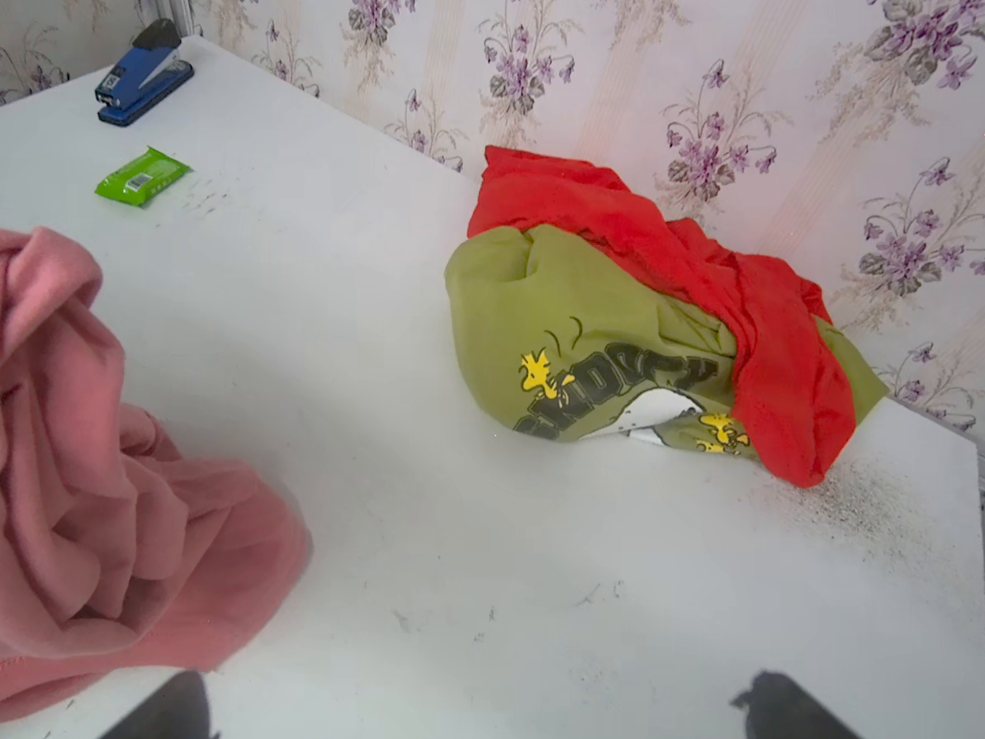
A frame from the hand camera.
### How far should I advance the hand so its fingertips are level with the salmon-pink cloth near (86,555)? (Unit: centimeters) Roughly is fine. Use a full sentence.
The salmon-pink cloth near (86,555) lies ahead of the gripper tips, along the gripper axis, by 9 centimeters.

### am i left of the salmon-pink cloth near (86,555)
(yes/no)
No.

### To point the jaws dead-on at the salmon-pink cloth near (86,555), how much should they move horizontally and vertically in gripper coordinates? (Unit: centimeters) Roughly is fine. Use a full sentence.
Aligning the claw with the salmon-pink cloth near (86,555) in gripper coordinates takes 13 centimeters left and 5 centimeters down.

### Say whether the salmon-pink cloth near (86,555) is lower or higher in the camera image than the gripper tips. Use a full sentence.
The salmon-pink cloth near (86,555) is higher in the camera image.

